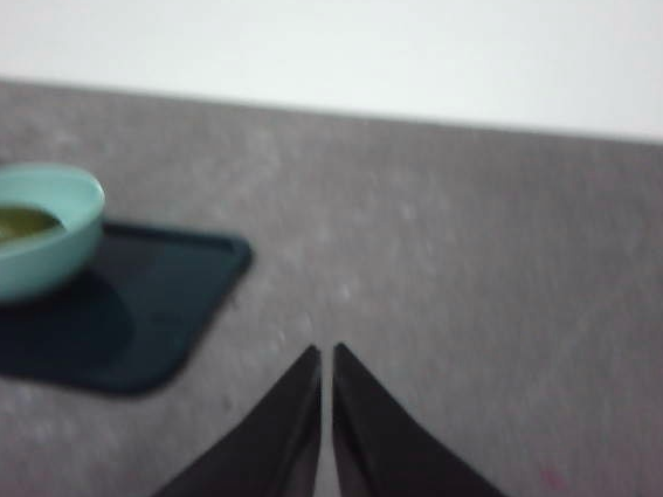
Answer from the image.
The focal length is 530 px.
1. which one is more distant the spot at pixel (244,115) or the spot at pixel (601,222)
The spot at pixel (244,115).
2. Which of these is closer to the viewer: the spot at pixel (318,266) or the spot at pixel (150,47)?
The spot at pixel (318,266).
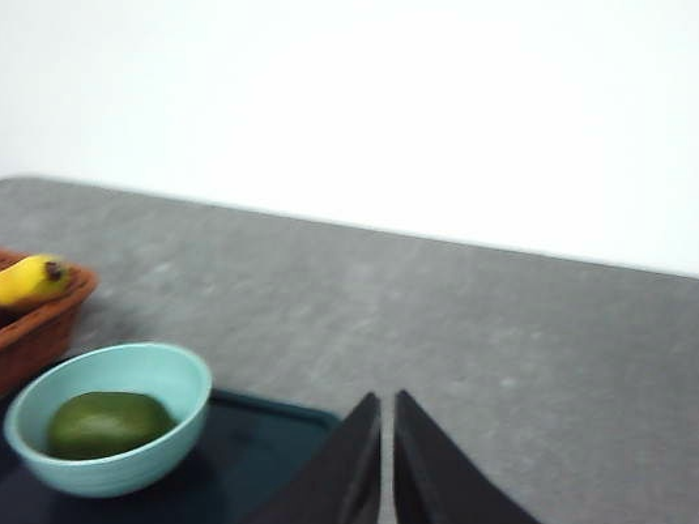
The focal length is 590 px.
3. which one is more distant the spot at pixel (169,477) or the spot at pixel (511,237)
The spot at pixel (511,237).
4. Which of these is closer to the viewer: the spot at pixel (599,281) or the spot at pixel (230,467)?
The spot at pixel (230,467).
